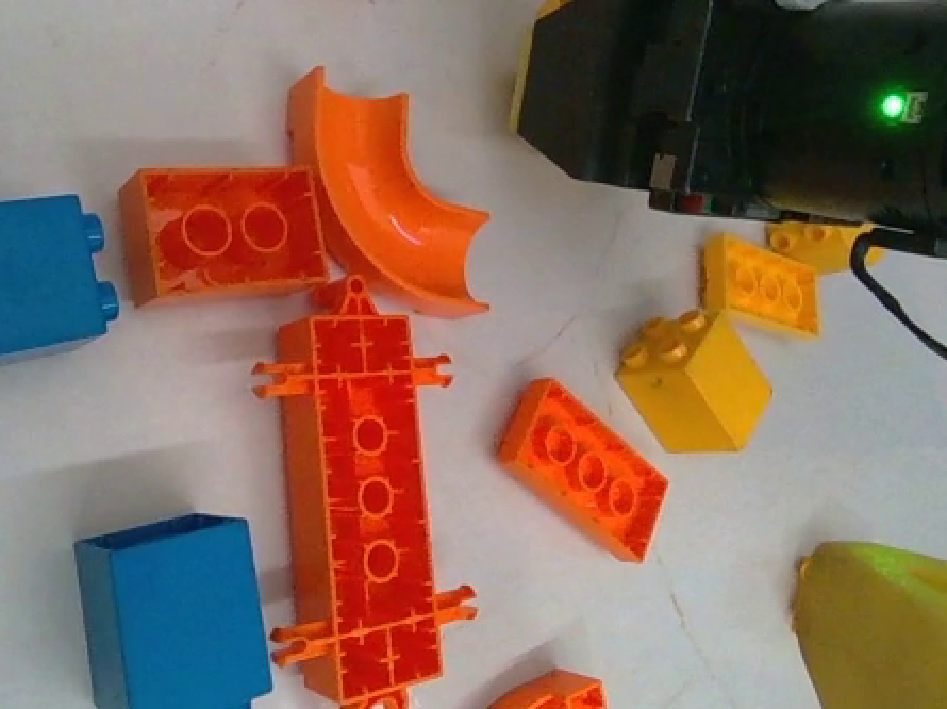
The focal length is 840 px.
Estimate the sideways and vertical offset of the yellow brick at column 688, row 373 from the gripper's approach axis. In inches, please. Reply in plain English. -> The in-plane displacement from the gripper axis to the yellow brick at column 688, row 373 amounts to 4 inches to the right and 3 inches down.
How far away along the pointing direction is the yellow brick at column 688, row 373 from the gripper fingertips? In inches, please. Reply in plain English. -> The along-axis distance from the fingertips to the yellow brick at column 688, row 373 works out to 7 inches.
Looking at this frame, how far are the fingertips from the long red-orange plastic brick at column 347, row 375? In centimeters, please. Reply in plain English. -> The long red-orange plastic brick at column 347, row 375 lies roughly 13 centimeters from the fingertips.
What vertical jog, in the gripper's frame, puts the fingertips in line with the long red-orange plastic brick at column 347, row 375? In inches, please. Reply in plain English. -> For the arm to point straight at the long red-orange plastic brick at column 347, row 375, its up/down shift in the gripper's own frame is 2 inches down.
